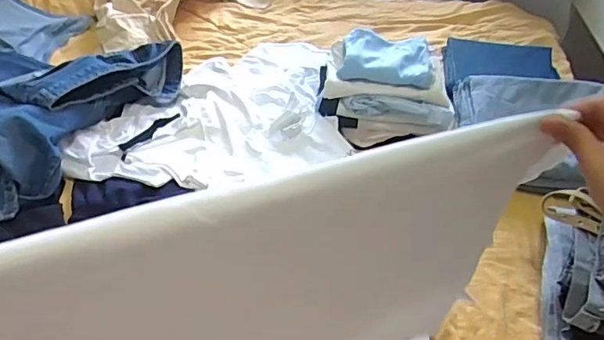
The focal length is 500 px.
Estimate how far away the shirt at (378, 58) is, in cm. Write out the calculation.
Edges: (335, 60), (433, 71)
Physical size ≈ 20.1 cm
Apparent size = √((433 − 335)² + (71 − 60)²) = 99 px
Distance from the camera = focal length × physical size ÷ apparent size = 500 × 20.1 ÷ 99 = 101.5 cm
